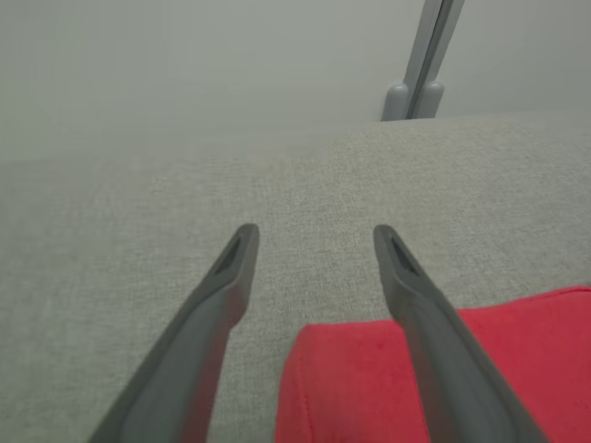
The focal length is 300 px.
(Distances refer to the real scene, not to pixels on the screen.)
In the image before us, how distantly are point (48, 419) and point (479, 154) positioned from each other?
313 millimetres

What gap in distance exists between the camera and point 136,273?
0.183 m

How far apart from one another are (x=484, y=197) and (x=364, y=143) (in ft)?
0.345

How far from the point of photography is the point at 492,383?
2.04 inches

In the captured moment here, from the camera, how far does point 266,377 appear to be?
142 mm

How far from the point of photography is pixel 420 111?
55.8cm

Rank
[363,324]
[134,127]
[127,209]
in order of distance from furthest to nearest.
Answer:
[134,127], [127,209], [363,324]

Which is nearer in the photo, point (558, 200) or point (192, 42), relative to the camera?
point (558, 200)

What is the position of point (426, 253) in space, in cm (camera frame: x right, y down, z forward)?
(7.9, 1.9, 17.5)

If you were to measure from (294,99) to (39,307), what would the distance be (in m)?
0.457

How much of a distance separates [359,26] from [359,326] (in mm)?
455

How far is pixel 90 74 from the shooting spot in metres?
0.466

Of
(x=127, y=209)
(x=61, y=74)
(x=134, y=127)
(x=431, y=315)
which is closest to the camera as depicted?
(x=431, y=315)

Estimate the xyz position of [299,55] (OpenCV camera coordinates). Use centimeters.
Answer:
(0.7, -26.0, 46.2)

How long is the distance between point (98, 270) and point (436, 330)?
19.1 cm

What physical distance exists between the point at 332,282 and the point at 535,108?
703 millimetres

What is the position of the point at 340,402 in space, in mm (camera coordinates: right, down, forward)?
(19, 75, 124)

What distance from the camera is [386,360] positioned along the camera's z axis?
13.2 cm

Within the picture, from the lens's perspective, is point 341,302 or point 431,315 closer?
point 431,315

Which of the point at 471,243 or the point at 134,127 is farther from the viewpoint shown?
the point at 134,127

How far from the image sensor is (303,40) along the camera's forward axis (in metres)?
0.445

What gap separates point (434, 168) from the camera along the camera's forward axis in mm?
226

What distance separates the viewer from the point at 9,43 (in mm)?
422
